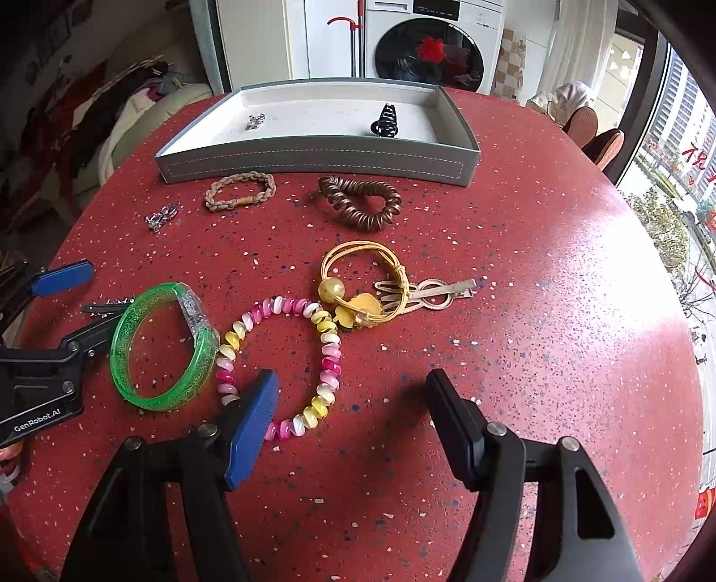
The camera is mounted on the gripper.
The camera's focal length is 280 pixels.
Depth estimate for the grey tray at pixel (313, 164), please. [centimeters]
Approximately 19.7 cm.
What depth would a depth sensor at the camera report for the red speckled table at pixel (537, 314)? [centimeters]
Maybe 14.1 cm.
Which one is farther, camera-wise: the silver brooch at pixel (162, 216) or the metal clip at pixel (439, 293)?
My answer is the silver brooch.
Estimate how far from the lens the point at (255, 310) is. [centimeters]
13.7 cm.
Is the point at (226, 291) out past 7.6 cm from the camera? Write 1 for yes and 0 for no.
1
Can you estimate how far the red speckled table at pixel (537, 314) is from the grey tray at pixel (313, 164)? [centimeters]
That's roughly 19.4 cm.
